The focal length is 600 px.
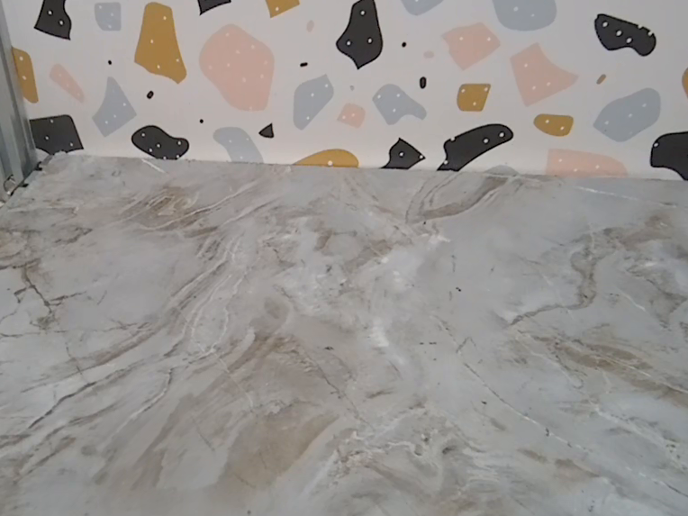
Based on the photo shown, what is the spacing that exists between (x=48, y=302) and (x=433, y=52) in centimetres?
31.6

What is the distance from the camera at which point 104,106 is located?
49.3 centimetres

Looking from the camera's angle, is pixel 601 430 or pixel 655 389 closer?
pixel 601 430

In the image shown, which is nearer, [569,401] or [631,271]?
[569,401]

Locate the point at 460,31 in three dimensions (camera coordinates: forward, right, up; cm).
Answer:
(46.8, 7.3, 14.3)

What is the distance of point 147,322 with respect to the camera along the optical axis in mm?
313

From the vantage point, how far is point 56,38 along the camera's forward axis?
1.521ft

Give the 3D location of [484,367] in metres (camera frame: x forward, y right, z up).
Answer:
(0.306, 0.062, -0.050)

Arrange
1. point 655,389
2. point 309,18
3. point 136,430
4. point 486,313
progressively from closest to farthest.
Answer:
point 136,430 < point 655,389 < point 486,313 < point 309,18

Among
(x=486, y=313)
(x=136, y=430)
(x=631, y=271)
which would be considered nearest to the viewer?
(x=136, y=430)

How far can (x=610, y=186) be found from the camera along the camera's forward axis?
1.512 feet

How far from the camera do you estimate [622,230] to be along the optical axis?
1.371 feet

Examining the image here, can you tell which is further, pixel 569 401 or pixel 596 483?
pixel 569 401

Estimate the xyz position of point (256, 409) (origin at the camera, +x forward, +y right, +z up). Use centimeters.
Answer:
(27.0, -4.1, -6.5)

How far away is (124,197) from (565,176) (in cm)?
30.8

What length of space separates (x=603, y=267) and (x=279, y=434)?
218 mm

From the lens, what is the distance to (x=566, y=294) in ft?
1.179

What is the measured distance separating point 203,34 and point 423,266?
24.2 cm

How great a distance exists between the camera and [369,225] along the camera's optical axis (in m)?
0.407

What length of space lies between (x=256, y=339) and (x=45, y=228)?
0.183 meters

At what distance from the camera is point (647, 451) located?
275 mm

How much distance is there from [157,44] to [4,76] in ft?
0.414

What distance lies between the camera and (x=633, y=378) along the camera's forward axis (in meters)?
0.310
